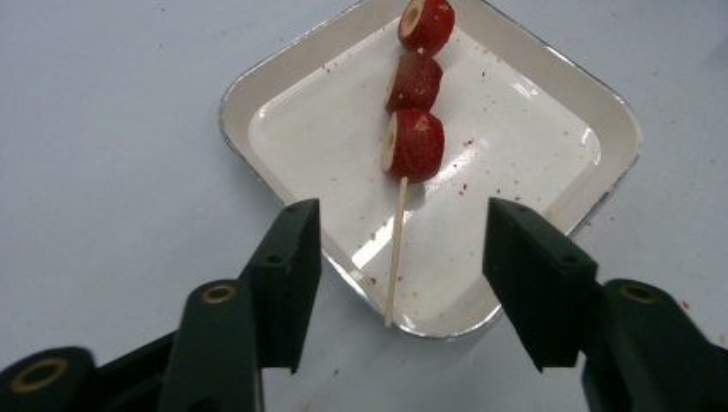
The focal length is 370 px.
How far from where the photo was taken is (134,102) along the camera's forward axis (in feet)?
0.62

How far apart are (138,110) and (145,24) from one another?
0.06m

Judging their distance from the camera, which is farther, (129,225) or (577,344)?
(129,225)

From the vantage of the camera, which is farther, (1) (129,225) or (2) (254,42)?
(2) (254,42)

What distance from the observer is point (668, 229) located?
166 millimetres

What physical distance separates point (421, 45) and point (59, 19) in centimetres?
20.4

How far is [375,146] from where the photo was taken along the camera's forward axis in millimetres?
177

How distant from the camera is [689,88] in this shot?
0.20 meters

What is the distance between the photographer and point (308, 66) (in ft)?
0.63

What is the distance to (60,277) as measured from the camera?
153mm

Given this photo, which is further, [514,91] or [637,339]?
[514,91]

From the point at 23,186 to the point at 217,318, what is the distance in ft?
0.57

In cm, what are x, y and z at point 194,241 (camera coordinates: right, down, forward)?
(-7.3, 1.5, 16.0)

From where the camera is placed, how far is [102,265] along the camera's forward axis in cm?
15.5

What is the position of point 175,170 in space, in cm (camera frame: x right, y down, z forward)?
(-8.8, -1.7, 17.4)

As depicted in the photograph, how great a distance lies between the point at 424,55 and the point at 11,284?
0.664 ft

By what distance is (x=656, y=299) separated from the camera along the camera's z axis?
65mm
